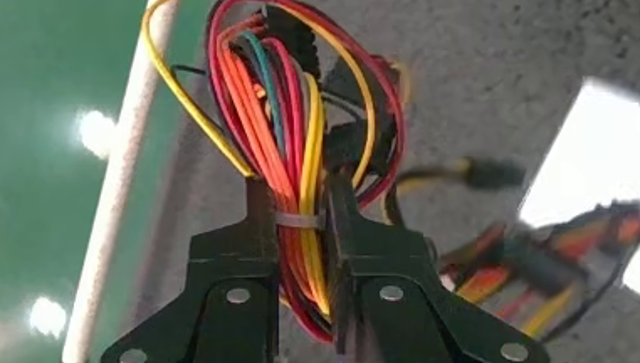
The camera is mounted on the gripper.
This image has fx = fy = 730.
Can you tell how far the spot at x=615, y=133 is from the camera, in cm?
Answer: Maybe 48.6 cm.
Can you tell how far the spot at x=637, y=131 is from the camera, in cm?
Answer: Maybe 47.6 cm.
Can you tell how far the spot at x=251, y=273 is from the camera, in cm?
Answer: Maybe 13.0 cm.
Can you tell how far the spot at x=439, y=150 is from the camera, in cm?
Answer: Maybe 57.7 cm.
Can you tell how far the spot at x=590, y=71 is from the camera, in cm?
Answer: Maybe 49.4 cm.
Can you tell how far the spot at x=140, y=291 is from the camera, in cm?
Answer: Maybe 87.1 cm.
